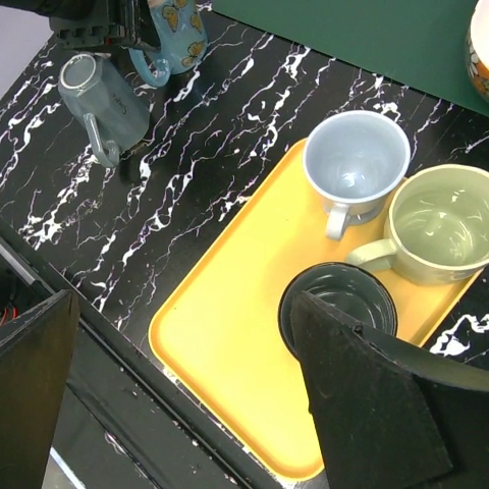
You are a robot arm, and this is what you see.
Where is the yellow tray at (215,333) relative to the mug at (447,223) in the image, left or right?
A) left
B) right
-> A
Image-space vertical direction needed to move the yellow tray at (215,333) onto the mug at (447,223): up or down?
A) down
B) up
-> B
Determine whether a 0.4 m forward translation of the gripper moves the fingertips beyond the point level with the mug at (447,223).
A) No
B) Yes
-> B
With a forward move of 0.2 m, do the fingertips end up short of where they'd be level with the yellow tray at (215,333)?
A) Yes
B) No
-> B
